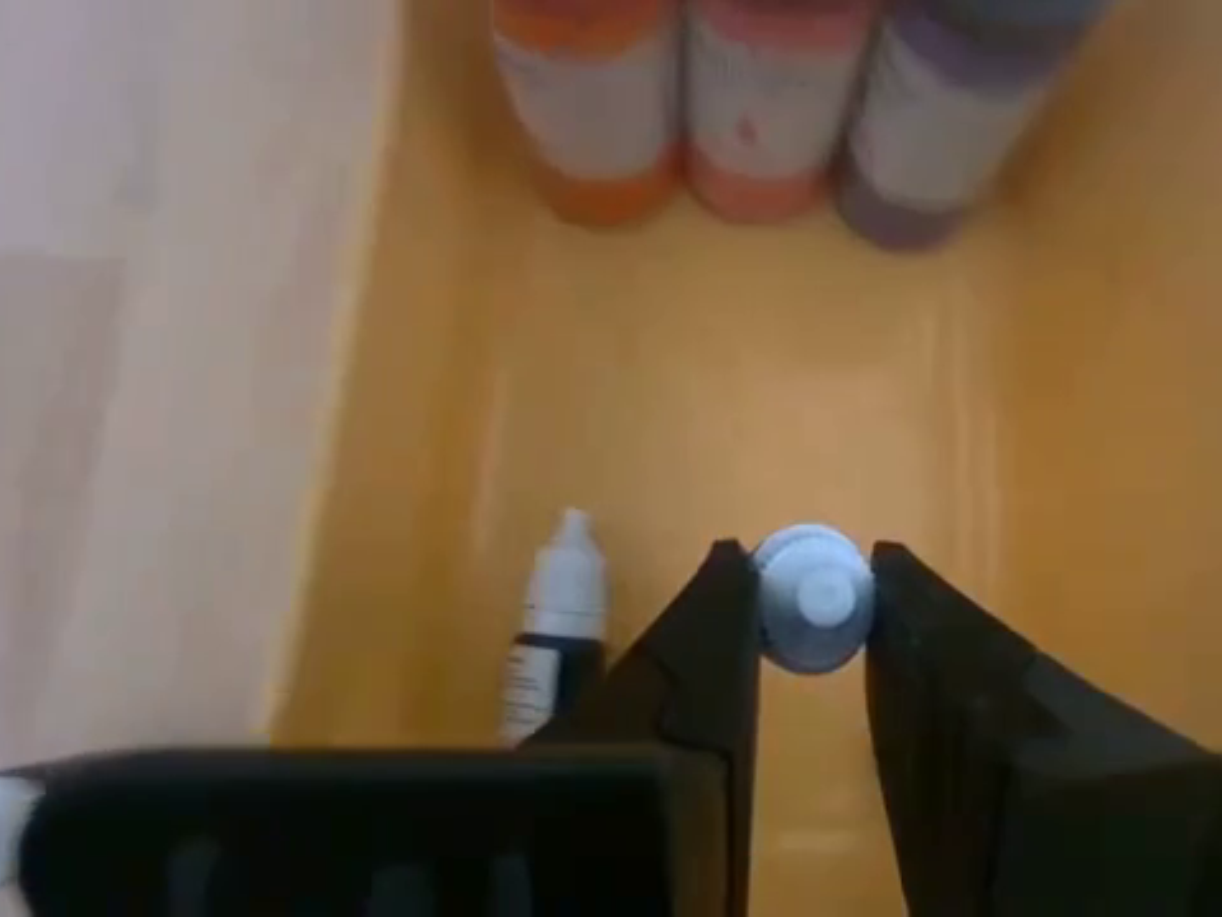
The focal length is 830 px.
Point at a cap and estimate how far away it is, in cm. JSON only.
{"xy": [566, 599], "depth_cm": 16.0}
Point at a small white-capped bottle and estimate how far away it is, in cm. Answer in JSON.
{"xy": [553, 663], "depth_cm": 15.6}
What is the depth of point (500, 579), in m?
0.173
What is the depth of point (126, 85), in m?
0.198
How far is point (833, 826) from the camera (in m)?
0.165
